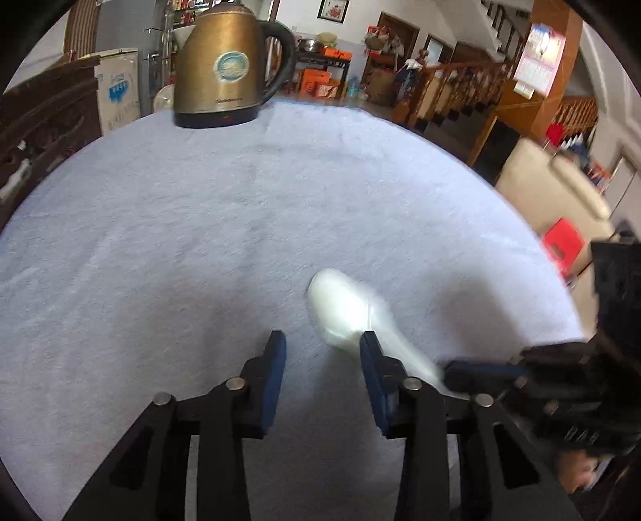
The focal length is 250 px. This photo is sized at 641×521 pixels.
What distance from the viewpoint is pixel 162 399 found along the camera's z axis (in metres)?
0.060

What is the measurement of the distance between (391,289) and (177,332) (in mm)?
139

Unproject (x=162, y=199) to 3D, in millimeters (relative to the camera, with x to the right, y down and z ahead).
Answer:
(-140, -68, 179)

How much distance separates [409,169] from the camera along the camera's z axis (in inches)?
12.30

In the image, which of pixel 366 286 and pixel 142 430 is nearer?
pixel 142 430

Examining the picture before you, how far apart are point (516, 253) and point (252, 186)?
332 millimetres

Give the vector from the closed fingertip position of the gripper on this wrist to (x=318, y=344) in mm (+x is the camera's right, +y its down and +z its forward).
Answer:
(0, 3, 1)

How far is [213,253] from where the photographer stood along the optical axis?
0.509ft

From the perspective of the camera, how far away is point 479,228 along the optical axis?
0.260 m

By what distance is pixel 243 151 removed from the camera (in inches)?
10.05

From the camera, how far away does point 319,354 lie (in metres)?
0.128

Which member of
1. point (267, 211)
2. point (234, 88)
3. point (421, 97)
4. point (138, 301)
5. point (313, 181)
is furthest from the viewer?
point (421, 97)

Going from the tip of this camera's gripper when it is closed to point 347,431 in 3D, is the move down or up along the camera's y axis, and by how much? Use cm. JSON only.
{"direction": "down", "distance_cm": 4.2}

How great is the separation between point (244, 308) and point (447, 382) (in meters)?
0.129

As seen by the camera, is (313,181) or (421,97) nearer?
(313,181)

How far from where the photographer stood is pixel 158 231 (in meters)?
0.157

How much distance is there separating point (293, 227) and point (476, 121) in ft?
10.654

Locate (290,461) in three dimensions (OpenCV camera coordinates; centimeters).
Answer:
(-1.3, 8.6, 8.9)

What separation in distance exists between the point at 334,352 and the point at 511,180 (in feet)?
5.934

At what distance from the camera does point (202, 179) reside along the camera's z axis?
20.6 cm

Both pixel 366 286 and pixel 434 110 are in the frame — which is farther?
pixel 434 110

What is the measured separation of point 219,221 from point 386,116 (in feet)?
12.189

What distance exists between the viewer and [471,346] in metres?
0.149

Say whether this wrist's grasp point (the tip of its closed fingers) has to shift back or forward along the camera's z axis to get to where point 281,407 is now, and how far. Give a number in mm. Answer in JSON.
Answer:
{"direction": "back", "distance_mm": 24}

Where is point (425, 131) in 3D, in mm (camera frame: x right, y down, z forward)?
(1204, -1637, 2272)

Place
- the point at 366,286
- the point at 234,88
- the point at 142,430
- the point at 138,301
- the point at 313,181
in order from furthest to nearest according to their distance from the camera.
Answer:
1. the point at 234,88
2. the point at 313,181
3. the point at 366,286
4. the point at 138,301
5. the point at 142,430

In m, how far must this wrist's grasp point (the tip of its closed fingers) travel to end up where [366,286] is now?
0.053
